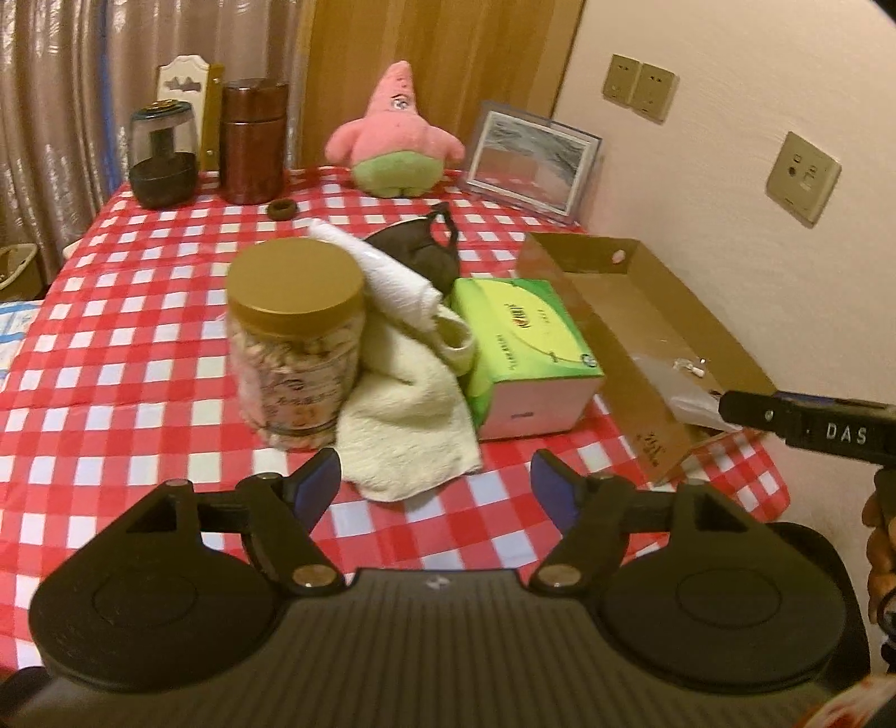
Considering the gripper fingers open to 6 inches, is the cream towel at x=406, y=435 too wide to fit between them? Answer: no
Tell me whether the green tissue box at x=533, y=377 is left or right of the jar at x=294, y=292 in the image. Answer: right
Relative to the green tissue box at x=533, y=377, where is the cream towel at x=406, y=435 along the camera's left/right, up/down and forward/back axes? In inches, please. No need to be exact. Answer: left: 4, then down: 2, then forward: 0
